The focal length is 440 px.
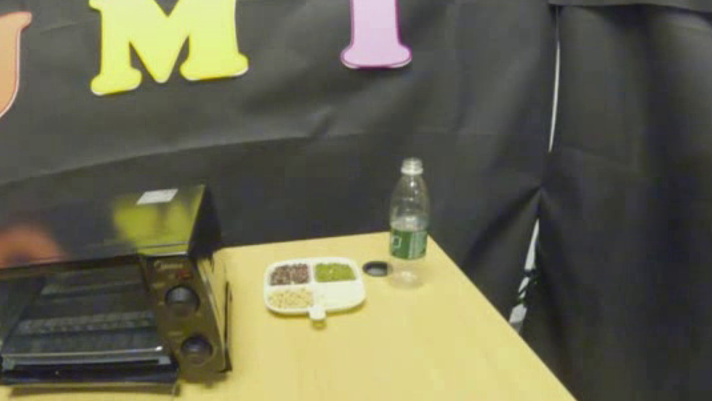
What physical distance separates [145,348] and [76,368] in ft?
0.348

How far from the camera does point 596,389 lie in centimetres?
85.9

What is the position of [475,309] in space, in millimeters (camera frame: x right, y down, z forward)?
(181, 181, 600)

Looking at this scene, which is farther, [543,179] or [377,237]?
[543,179]

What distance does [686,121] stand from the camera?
2.129 ft

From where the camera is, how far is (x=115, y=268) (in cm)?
38.6

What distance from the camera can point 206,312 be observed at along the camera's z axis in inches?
16.96

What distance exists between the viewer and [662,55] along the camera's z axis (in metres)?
0.674

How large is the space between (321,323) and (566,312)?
29.45 inches

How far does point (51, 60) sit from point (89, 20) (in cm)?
13.4

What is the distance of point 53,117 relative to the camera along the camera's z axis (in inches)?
30.52

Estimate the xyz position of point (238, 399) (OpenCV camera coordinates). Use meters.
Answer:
(-0.137, 0.255, 0.428)

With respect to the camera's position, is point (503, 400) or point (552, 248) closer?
point (503, 400)

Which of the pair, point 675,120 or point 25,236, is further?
point 675,120

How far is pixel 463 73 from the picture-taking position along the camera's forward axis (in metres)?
0.982

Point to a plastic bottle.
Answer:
(409,219)

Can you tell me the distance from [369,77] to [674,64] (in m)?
0.685

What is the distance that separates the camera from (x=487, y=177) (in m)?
1.036

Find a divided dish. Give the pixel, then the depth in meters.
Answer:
(313, 285), 0.648 meters
